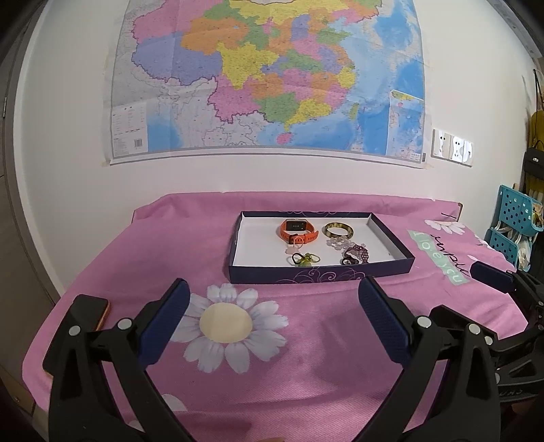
Is the orange watch located at x=289, y=224 more than 10 centimetres wide, edge to edge? Answer: No
For this photo, is the pink flowered cloth located at x=310, y=373 or the orange watch located at x=289, y=224 closer to the camera? Answer: pink flowered cloth
